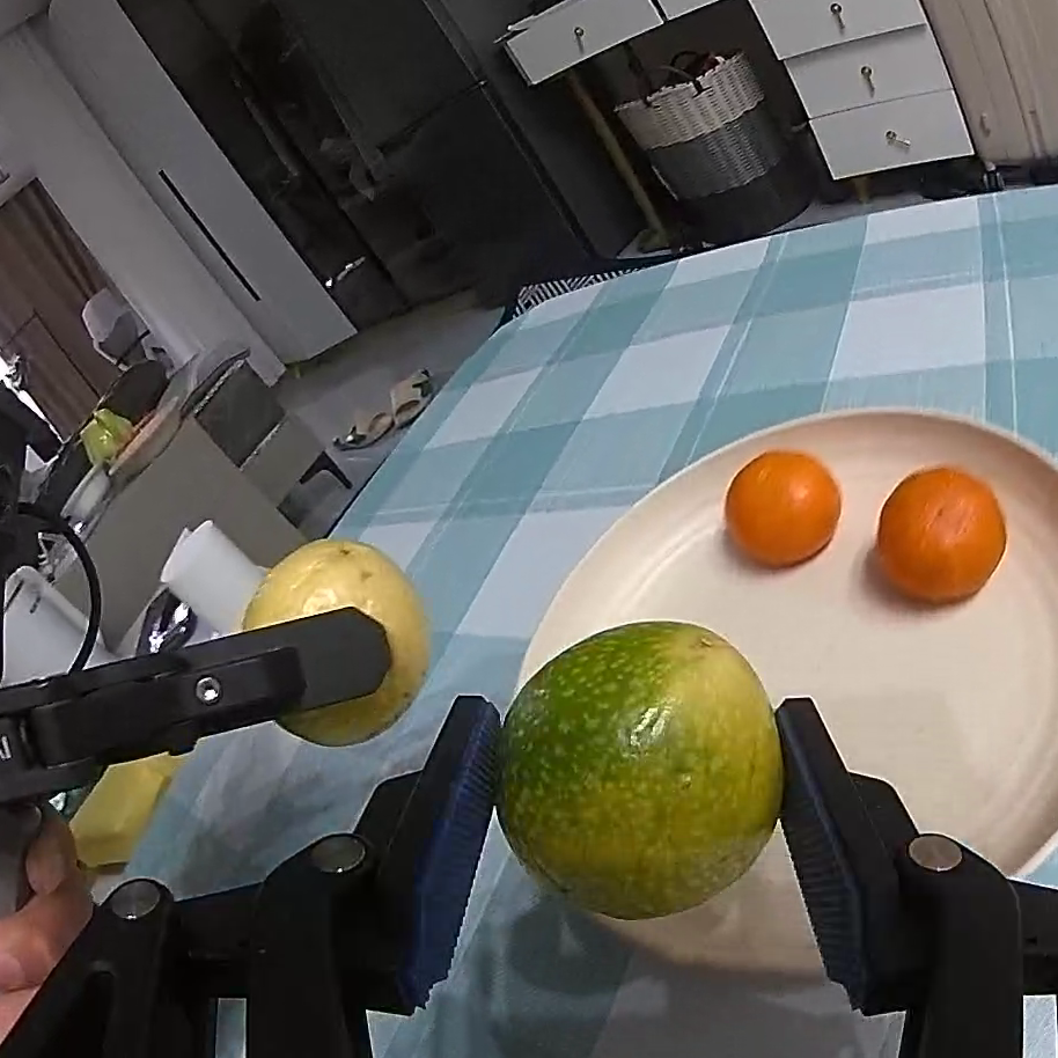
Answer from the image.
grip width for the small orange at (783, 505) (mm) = 41
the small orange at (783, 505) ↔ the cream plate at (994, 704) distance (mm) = 98
